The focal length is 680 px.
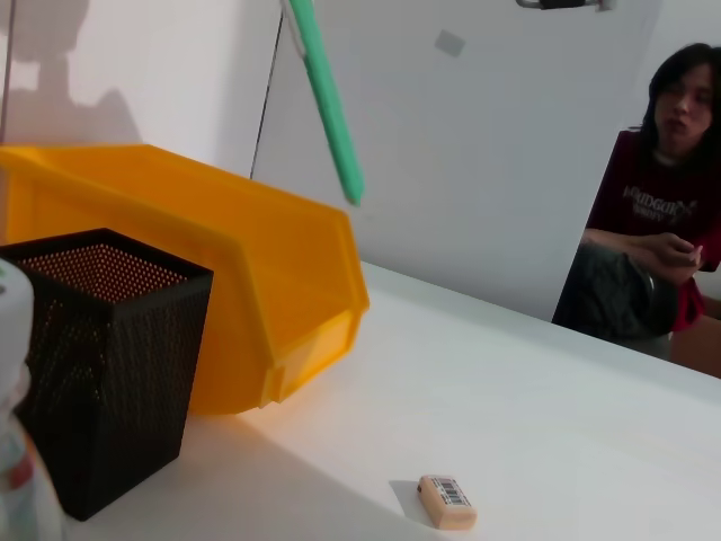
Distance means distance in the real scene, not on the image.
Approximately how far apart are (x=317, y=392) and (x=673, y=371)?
0.419m

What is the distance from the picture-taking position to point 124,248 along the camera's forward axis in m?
0.361

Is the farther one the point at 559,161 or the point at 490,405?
the point at 559,161

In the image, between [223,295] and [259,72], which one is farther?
[259,72]

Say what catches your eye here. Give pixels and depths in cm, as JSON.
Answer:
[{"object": "person", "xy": [660, 193], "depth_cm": 177.9}]

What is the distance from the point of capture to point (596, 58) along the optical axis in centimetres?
72.8

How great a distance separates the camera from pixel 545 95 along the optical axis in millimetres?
749

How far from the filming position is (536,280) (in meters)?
0.796

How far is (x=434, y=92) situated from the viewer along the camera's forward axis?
77.8 centimetres

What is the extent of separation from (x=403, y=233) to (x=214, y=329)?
1.519 ft

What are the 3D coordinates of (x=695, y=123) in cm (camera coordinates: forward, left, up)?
(160.0, -79.1, 34.8)

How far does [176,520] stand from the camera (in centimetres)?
33.1

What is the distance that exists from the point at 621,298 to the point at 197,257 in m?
1.546

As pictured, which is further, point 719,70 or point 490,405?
point 719,70

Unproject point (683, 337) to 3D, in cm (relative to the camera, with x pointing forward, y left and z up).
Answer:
(239.4, -114.1, -22.0)

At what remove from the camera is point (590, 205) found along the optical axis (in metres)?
0.764

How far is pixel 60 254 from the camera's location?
13.45 inches

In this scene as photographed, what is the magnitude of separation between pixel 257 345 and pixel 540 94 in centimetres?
51.0
